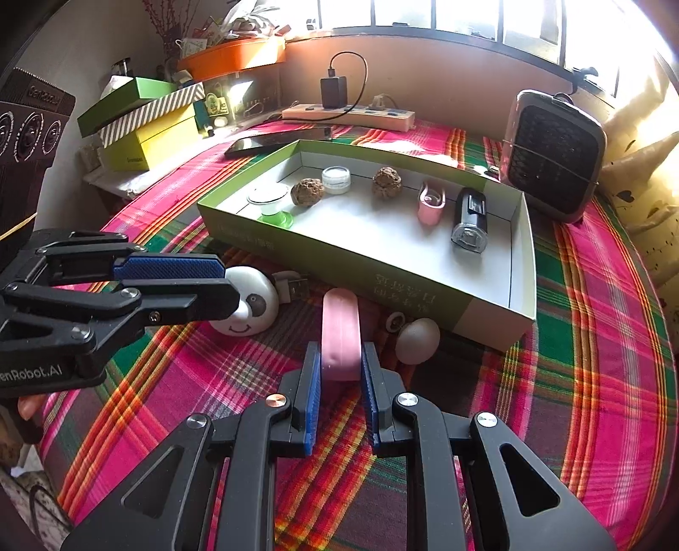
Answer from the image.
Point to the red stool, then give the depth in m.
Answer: can't see any red stool
Range to the green box at (340, 264)? [m] Round it.
Answer: 0.14m
How far into the scene is the spot at pixel (346, 109), counting from the camera? [m] Round it.
Answer: 0.40m
Depth to the pale egg, please. [m] Round it.
Answer: 0.12m
Could you estimate how far the USB plug at (293, 286) is from the camera? [m] Round it.
Answer: 0.16m
How far is it from the spot at pixel (508, 354) over to the pink oblong case at (340, 331)? [m] Round it.
Answer: 0.10m
